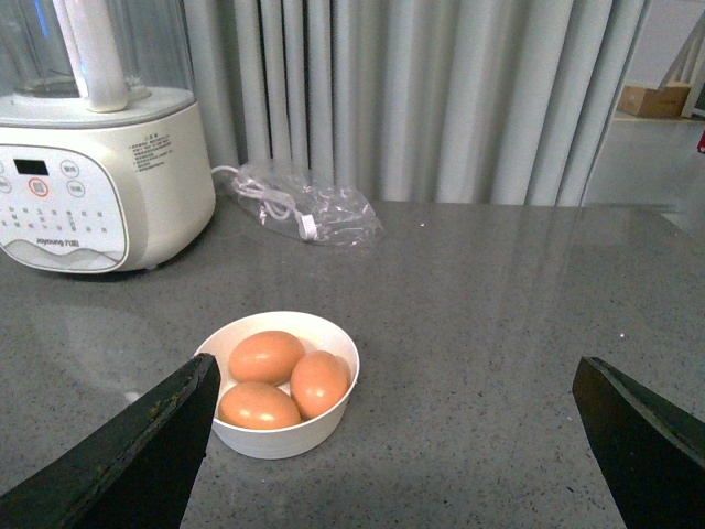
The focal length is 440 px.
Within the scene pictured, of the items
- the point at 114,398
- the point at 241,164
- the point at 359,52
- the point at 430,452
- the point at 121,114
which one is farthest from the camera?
the point at 241,164

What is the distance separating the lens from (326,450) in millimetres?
303

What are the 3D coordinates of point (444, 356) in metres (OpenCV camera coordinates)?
(0.081, 0.076, 0.388)

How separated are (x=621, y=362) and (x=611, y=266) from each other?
19.3 centimetres

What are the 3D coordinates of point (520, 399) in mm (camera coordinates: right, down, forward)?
(132, 102, 345)

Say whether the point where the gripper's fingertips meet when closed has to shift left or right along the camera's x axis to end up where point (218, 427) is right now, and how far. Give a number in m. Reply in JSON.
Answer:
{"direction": "left", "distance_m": 0.092}

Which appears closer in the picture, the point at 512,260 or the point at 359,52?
the point at 512,260

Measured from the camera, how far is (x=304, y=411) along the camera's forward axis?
0.983 feet

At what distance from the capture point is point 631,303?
46.4cm

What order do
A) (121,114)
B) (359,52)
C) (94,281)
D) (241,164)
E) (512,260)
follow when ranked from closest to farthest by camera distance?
(121,114) → (94,281) → (512,260) → (359,52) → (241,164)

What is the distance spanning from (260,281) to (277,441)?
0.815ft

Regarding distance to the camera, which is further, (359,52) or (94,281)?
(359,52)

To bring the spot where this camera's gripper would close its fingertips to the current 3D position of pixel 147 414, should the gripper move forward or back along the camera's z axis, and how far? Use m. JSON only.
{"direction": "back", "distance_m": 0.024}

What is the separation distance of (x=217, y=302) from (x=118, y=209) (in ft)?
0.429

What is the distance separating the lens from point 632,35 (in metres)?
0.559

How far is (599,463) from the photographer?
0.092 metres

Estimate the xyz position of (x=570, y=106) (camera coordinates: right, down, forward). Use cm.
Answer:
(30.8, -23.2, 61.7)

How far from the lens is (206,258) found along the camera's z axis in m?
0.543

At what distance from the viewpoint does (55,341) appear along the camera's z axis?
0.401m

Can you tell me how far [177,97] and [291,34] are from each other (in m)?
0.178

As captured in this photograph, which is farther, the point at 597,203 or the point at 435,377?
the point at 597,203

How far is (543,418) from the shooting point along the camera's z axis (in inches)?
12.93

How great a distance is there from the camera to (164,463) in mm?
79

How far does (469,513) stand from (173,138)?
16.90 inches

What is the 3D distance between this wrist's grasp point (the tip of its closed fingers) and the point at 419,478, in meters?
0.219

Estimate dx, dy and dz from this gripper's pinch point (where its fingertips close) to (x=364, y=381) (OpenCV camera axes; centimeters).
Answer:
(0.1, 7.0, 26.1)

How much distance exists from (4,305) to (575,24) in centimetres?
74.4
